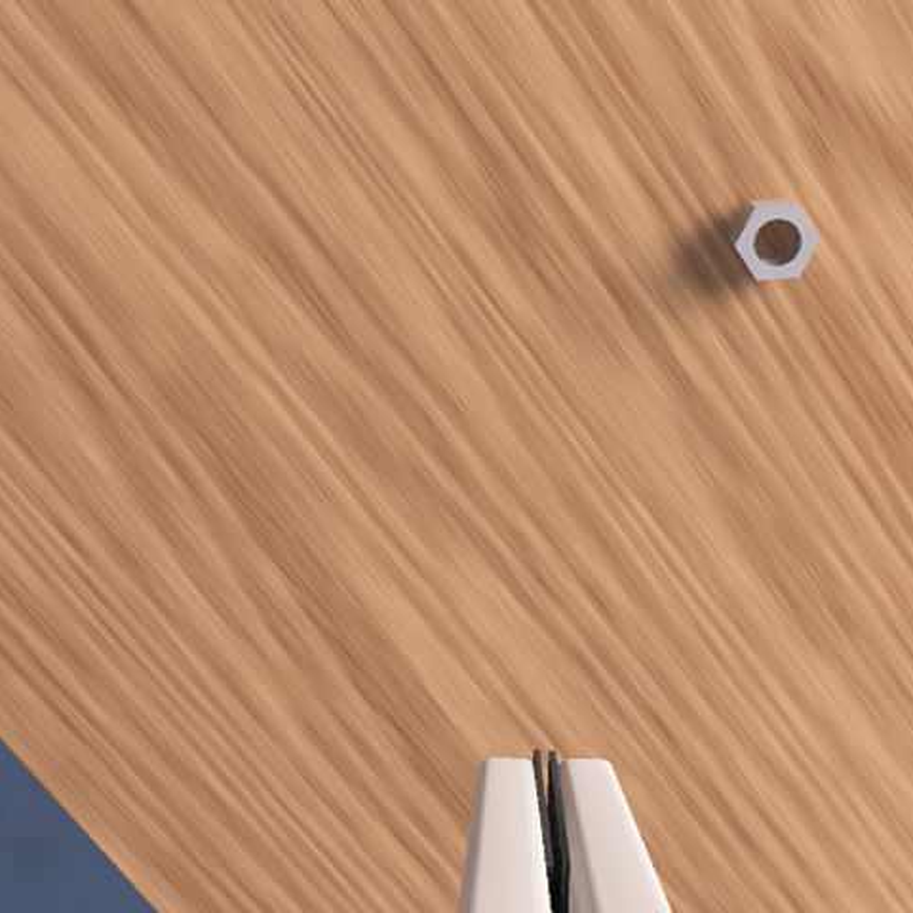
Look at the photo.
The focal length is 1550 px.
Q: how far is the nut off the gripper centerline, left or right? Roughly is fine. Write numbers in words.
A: Right by eight centimetres.
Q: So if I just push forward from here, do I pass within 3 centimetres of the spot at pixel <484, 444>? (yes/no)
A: No.
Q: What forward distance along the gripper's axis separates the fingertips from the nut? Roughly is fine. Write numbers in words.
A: Twenty-eight centimetres.
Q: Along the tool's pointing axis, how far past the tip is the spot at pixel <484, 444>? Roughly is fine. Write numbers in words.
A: Twenty-nine centimetres.
